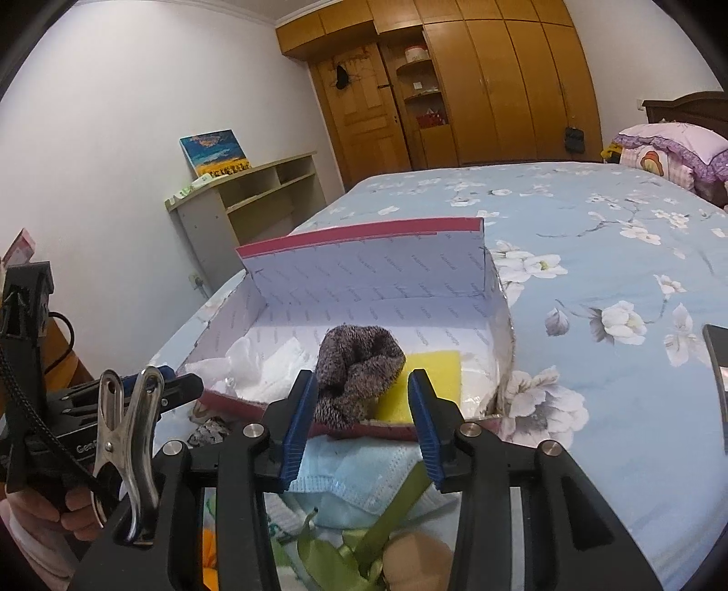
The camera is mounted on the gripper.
nearest to cam (the pale blue face mask near column 355, row 478|the green ribbon near column 387, row 523): the green ribbon
depth order the spot at column 232, row 145 vs the fuzzy grey-purple sock near column 360, row 373 - farther: the spot at column 232, row 145
the spot at column 413, row 170 depth value: 298.7 cm
depth of the spot at column 369, row 146: 298.6 cm
the fuzzy grey-purple sock near column 360, row 373 to the spot at column 416, row 528 straight line: 10.5 cm
the spot at column 416, row 528 depth: 12.7 cm
the spot at column 214, row 303 z distance from camera: 44.4 cm
distance the green ribbon near column 387, row 523 to the pale blue face mask near column 355, row 478: 3.5 cm
